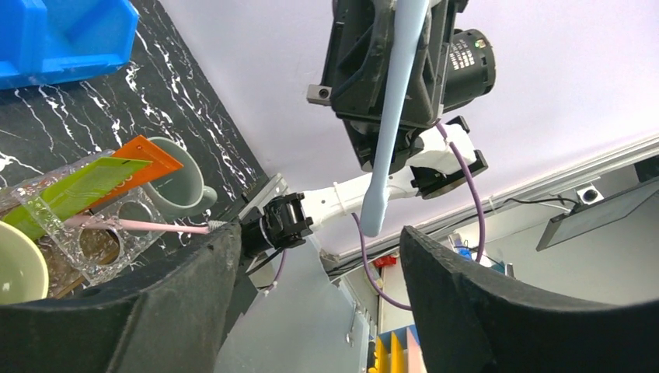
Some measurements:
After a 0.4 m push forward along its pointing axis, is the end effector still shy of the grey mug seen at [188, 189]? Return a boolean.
False
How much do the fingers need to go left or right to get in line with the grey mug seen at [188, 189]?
My estimate is 0.168 m left.
